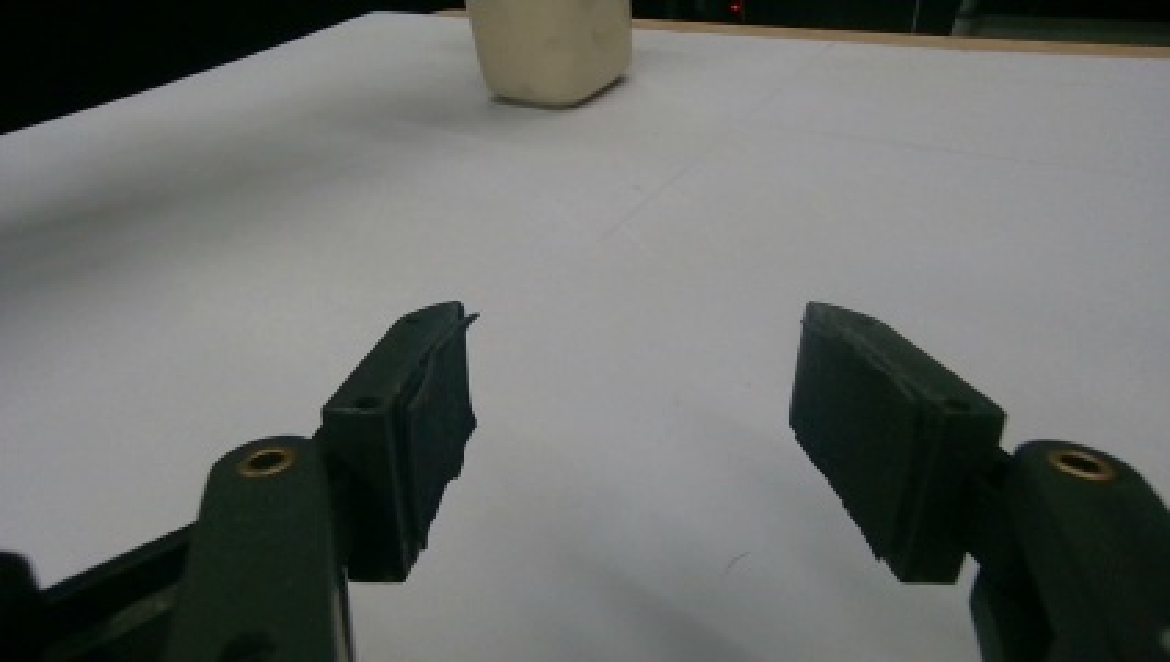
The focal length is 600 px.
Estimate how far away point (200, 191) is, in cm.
33.5
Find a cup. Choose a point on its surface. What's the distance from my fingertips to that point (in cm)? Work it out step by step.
Where the fingertips would meet: at (630, 377), depth ~ 11.2 cm
Cup: at (553, 53), depth ~ 34.0 cm
Forward = object depth - fingertip depth = 34.0 - 11.2 = 22.8 cm
Right of the fingertips ~ -2.6 cm
Down from the fingertips ~ -16.7 cm
Straight-line distance = sqrt(forward**2 + right**2 + down**2) = sqrt(22.8**2 + (-2.6)**2 + (-16.7)**2) = 28.4 cm
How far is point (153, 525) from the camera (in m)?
0.166
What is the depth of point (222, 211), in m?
0.313
